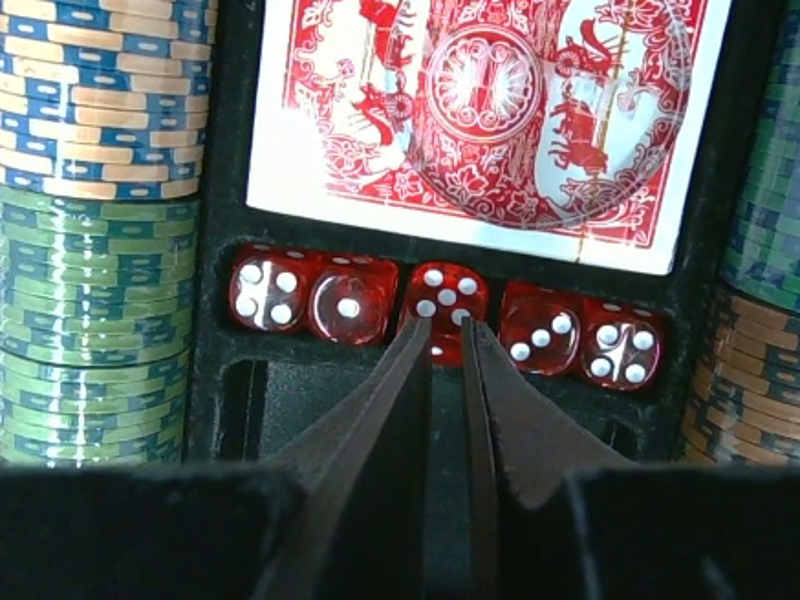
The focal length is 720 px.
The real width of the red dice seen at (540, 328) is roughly 0.7 inches.
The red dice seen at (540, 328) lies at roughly 6.1 inches from the camera.
